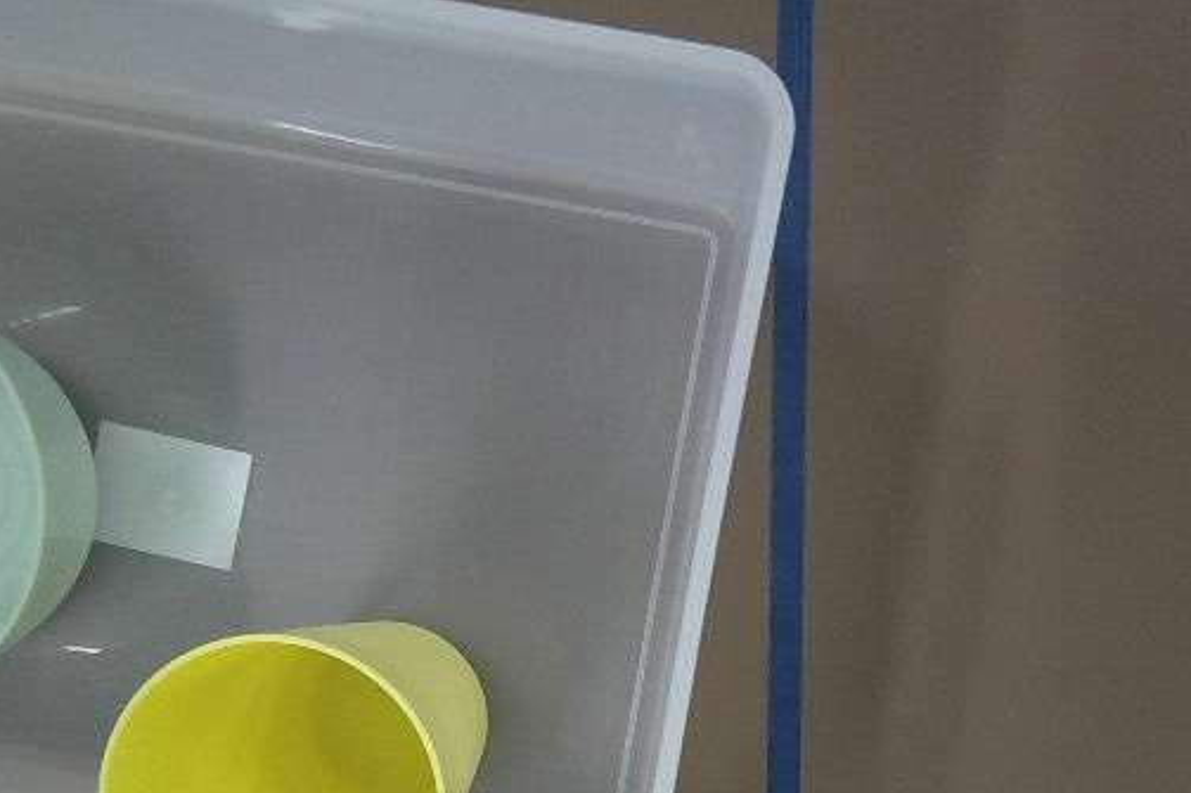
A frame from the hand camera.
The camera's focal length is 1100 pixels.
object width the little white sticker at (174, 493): 4 cm
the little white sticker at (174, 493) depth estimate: 32 cm
